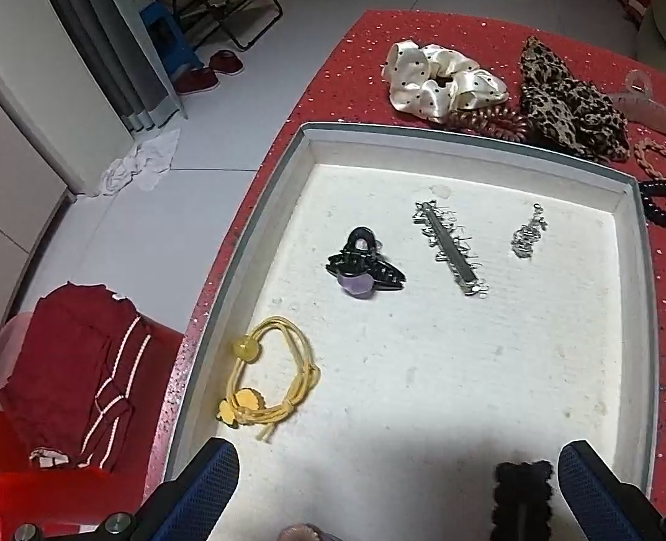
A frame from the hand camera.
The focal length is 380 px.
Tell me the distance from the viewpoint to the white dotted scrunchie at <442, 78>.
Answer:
That's 26.3 centimetres.
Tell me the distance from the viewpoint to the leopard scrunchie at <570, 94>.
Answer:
That's 21.4 centimetres.
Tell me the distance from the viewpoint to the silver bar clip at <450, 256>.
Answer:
That's 19.5 centimetres.
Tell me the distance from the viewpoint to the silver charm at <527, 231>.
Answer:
That's 19.9 centimetres.
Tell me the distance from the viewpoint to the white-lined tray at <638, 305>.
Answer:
That's 14.7 centimetres.
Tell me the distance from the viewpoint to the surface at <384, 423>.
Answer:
That's 16.6 centimetres.
